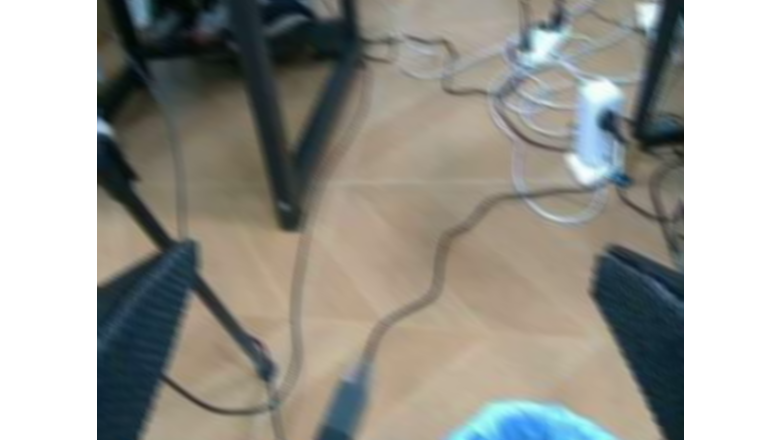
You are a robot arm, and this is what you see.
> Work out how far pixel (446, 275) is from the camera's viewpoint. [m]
Approximately 1.06 metres.
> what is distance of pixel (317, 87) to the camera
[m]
Approximately 1.74 metres.
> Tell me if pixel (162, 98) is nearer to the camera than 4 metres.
Yes.
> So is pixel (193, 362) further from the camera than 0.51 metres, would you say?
Yes.
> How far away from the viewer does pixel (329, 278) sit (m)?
Approximately 1.10 metres.
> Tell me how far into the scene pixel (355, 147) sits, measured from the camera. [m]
Approximately 1.44 metres.
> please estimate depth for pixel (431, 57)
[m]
Approximately 1.74 metres.
